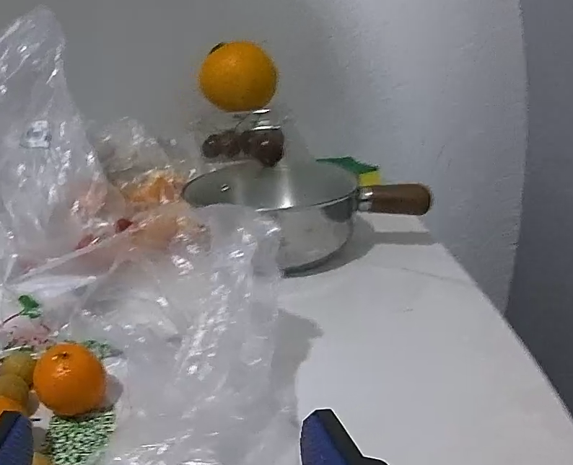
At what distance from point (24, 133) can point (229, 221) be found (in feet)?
0.882

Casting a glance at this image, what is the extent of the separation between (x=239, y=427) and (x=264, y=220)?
108mm

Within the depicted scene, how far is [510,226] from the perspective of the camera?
2.449ft

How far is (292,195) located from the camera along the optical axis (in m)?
0.415

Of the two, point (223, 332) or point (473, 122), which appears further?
point (473, 122)

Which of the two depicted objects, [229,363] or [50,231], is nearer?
[229,363]

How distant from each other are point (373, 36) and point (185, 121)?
0.315 m

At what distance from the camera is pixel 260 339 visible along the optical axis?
0.676ft

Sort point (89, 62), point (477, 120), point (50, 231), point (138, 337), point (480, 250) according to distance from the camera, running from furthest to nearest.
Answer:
point (480, 250)
point (477, 120)
point (89, 62)
point (50, 231)
point (138, 337)

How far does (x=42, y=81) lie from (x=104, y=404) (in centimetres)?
32.4

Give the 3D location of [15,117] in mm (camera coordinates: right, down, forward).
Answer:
(-254, -122, 366)

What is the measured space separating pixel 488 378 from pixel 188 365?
185 millimetres

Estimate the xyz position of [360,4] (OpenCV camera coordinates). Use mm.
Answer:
(129, -338, 600)

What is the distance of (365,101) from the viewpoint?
0.655m

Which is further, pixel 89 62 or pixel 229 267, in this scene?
pixel 89 62

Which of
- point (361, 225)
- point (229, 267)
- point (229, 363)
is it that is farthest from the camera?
point (361, 225)

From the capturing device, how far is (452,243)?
75.1cm

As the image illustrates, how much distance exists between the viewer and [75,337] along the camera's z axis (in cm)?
27.0

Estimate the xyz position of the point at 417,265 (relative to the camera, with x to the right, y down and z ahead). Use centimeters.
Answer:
(12.0, 2.6, 39.2)

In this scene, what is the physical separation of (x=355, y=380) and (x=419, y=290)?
124mm

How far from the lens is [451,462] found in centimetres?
19.2

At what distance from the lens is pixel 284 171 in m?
0.406

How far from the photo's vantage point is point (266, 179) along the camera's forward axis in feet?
1.308
